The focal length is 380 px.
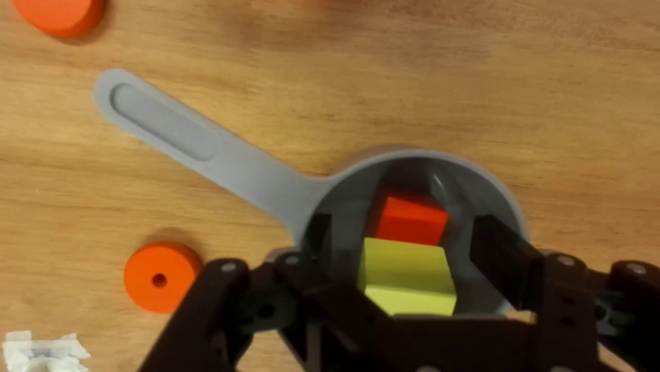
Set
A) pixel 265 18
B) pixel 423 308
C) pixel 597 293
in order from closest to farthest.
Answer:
1. pixel 597 293
2. pixel 423 308
3. pixel 265 18

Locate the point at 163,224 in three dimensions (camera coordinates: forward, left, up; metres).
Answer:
(0.195, 0.086, -0.019)

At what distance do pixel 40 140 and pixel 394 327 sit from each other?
0.634ft

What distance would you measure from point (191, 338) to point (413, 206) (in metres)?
0.110

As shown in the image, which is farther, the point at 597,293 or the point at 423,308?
the point at 423,308

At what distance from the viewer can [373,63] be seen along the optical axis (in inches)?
7.50

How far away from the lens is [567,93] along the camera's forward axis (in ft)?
0.656

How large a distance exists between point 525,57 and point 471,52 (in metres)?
0.029

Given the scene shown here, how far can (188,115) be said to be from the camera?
0.458ft

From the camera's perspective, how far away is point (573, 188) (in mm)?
208

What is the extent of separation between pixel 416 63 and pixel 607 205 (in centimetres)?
13.4

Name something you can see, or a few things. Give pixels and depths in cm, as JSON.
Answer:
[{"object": "red block", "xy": [412, 221], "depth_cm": 16.9}, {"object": "yellow block", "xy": [407, 274], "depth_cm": 15.1}]

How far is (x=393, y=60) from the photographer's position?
0.191 meters

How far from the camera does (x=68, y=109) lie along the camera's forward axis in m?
0.183

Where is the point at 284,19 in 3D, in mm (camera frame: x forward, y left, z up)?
(184, 23, 82)

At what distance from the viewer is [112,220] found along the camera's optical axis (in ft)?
0.632

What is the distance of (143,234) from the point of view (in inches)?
7.67

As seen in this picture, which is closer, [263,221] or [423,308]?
[423,308]
